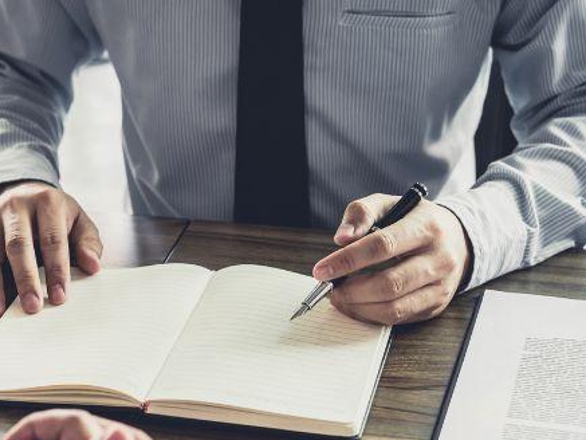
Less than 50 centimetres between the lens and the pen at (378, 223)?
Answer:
No.
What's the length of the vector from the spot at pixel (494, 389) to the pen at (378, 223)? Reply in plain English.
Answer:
approx 17.7 centimetres
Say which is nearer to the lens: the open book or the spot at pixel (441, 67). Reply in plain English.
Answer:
The open book, I think.
